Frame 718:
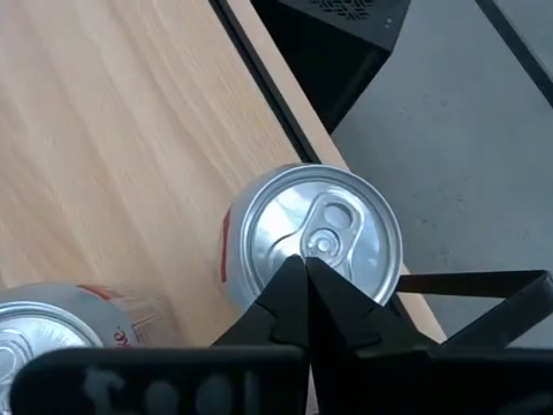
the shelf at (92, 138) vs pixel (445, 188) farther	pixel (445, 188)
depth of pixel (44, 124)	0.233 m
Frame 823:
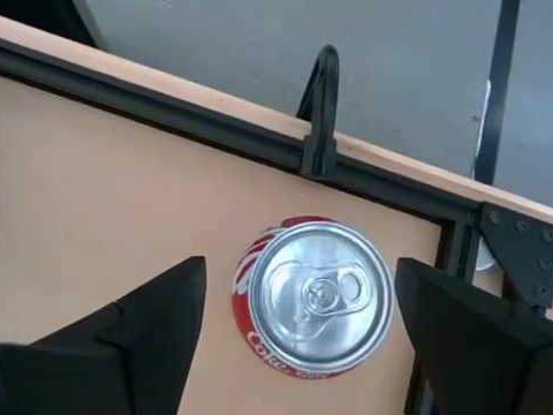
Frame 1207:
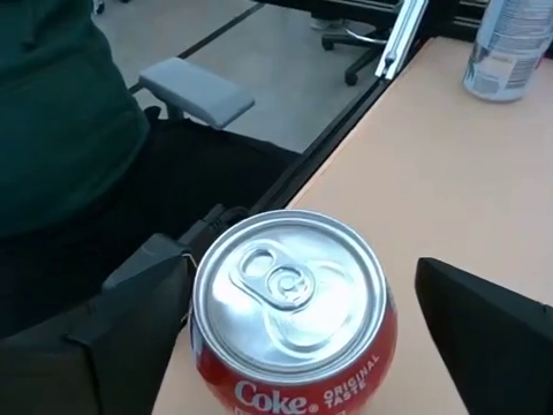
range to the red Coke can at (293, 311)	0.097 m
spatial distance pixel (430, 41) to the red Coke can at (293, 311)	0.450 m
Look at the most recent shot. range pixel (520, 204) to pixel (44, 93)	0.447 m
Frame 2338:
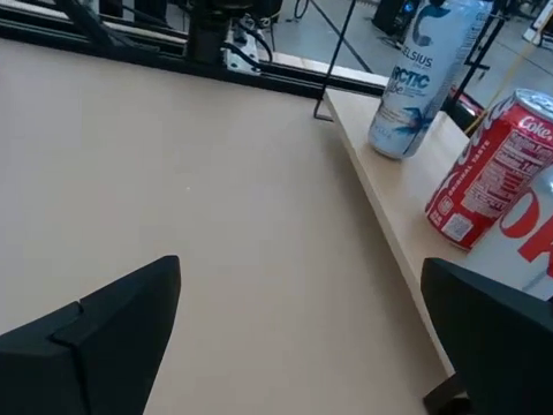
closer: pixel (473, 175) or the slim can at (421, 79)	pixel (473, 175)
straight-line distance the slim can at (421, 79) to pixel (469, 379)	0.311 m
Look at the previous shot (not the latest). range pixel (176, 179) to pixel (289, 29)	2.283 m
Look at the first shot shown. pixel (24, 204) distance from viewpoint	0.221 m
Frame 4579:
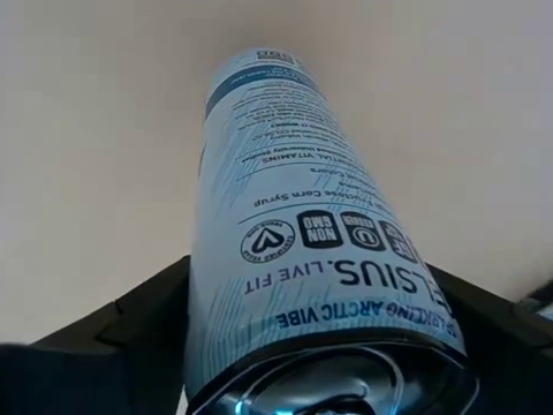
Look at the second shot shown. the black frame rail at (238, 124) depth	0.264 m
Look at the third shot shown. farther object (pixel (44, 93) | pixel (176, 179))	pixel (176, 179)
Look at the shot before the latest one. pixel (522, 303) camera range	0.076 m
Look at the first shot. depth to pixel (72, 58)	0.244 m
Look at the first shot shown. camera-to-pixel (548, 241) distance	1.182 m
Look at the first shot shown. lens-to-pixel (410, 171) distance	1.175 m
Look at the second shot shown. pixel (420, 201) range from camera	0.270 m
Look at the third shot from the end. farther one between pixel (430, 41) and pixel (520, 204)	pixel (430, 41)
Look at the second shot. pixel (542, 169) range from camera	1.063 m
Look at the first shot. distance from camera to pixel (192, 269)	0.217 m
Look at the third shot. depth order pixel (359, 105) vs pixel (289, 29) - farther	pixel (289, 29)
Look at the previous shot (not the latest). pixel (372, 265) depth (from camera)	0.338 m
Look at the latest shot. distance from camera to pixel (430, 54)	0.172 m
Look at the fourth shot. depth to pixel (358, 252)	0.345 m
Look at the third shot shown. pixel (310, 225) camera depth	0.111 m
